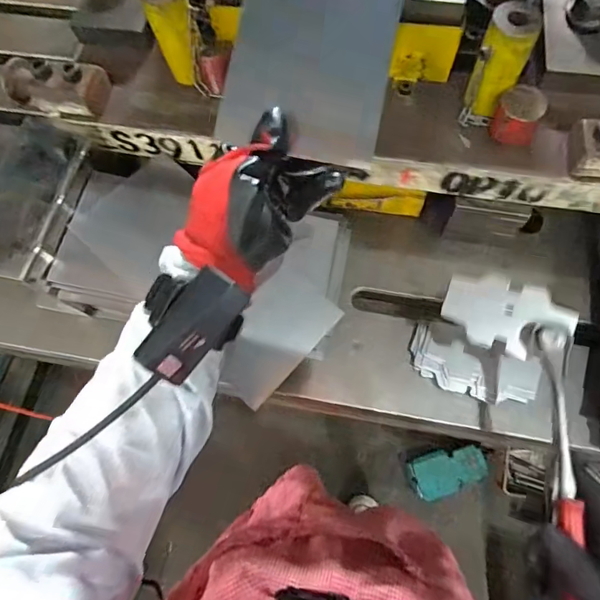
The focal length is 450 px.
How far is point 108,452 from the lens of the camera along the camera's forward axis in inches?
11.35

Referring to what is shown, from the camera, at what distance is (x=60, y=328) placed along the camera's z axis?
2.124 ft

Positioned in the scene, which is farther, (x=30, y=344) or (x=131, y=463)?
(x=30, y=344)

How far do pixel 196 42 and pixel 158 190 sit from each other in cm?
15.1

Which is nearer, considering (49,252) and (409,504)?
(49,252)

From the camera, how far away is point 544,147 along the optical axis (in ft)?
1.316

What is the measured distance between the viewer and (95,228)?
0.457 m

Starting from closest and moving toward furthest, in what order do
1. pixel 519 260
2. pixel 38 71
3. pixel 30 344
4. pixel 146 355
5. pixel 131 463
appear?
pixel 146 355 < pixel 131 463 < pixel 38 71 < pixel 519 260 < pixel 30 344

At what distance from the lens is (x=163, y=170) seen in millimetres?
474

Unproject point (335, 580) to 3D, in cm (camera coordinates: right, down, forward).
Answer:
(3.0, 22.6, 39.2)

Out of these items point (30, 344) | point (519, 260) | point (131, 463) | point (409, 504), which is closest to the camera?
point (131, 463)

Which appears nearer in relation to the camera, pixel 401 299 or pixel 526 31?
pixel 526 31

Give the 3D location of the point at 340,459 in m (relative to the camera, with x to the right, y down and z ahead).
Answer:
(0.124, 0.466, 1.392)

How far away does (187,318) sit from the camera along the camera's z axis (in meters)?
0.270

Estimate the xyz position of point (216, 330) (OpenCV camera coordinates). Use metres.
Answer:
(-0.049, 0.017, 0.275)

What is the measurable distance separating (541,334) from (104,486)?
331 mm

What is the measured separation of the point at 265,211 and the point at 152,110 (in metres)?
0.186

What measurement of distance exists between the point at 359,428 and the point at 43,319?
0.982 metres

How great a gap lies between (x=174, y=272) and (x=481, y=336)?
259mm

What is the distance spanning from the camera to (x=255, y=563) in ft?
1.386

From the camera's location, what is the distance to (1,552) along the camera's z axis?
0.883 feet

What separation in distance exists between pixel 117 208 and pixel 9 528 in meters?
0.286

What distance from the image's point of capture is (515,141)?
1.269 feet
